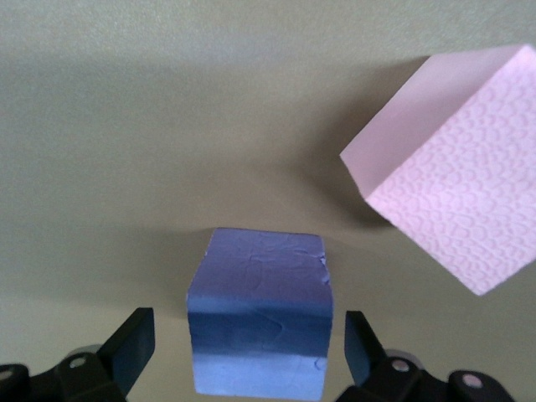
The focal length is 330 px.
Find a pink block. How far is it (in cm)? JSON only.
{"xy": [441, 162], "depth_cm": 9.8}
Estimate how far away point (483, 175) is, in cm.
9.9
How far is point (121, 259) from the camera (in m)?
0.195
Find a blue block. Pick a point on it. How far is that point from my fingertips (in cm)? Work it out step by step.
Where the fingertips would meet: at (250, 327), depth ≈ 16.4 cm
Blue block: at (260, 301), depth ≈ 13.0 cm
Forward = object depth − fingertip depth = 13.0 − 16.4 = -3.4 cm
Right of the fingertips ≈ 0.6 cm
Down from the fingertips ≈ -2.3 cm
Distance = √(forward² + right² + down²) = √((-3.4)² + 0.6² + (-2.3)²) = 4.1 cm
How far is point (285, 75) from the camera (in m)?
0.149
